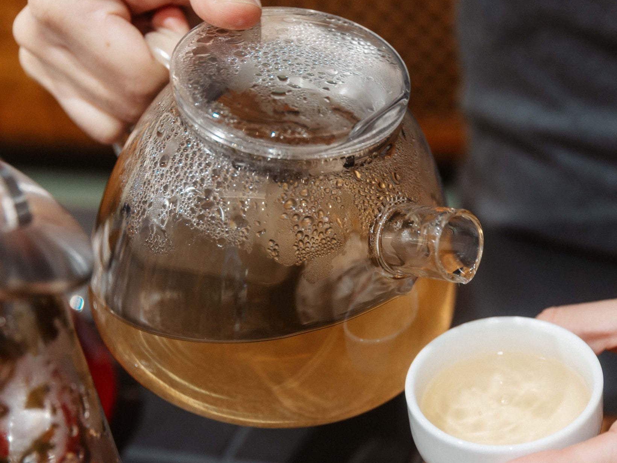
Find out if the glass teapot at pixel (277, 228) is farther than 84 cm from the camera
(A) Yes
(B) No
B
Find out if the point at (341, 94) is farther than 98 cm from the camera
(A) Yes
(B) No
B
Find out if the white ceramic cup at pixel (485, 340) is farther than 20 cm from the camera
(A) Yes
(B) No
A
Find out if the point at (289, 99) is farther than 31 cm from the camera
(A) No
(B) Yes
B
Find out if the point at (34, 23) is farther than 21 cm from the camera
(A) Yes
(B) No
A
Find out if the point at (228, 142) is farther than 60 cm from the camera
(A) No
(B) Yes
A
